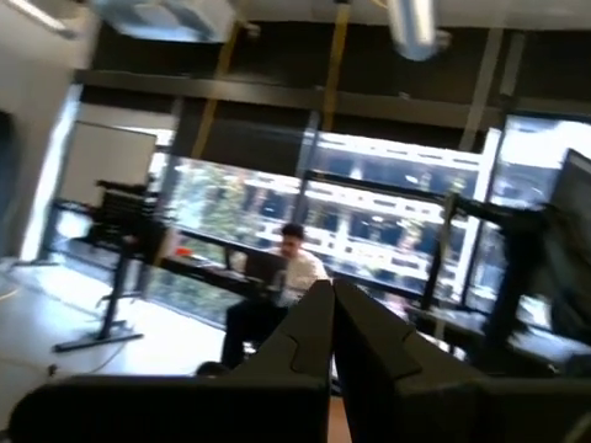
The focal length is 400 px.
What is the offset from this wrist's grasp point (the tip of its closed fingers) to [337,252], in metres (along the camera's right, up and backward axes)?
(0.349, -0.247, -3.279)

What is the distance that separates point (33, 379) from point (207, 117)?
8.459ft

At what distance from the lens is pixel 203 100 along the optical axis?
3.869 meters

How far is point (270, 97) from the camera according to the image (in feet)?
12.054

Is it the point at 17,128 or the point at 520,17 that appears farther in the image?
the point at 17,128

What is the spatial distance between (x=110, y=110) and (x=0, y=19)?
3.958 ft

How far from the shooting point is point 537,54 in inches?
118.98

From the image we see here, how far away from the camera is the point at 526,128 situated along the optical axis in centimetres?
303.5

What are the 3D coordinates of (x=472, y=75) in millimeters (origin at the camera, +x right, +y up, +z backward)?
(1400, 1157, -3168)

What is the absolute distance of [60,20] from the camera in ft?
13.128

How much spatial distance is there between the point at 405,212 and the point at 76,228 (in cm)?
319.8

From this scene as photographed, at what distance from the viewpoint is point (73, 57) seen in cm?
429.1

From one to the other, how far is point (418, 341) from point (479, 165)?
3.425 meters

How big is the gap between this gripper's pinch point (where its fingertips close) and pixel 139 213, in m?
2.543

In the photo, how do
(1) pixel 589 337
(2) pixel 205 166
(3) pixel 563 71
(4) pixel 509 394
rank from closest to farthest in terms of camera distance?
(4) pixel 509 394, (1) pixel 589 337, (3) pixel 563 71, (2) pixel 205 166

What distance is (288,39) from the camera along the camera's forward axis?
12.086ft

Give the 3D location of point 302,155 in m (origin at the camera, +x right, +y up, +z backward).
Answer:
(0.058, 0.583, -3.547)

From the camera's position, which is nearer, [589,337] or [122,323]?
[589,337]

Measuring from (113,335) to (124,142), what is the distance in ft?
6.232

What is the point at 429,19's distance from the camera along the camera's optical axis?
289.4 cm

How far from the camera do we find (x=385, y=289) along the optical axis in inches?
129.05

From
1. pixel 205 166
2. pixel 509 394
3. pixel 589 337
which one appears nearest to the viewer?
pixel 509 394

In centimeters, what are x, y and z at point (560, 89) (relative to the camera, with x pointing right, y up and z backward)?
(196.1, 97.9, -294.9)

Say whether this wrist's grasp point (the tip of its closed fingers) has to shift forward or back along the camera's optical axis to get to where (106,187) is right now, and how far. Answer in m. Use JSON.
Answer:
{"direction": "forward", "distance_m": 2.434}

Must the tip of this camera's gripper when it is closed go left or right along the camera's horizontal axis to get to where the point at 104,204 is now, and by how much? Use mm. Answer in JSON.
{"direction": "left", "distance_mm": 1241}

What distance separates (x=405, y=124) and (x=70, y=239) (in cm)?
341.4
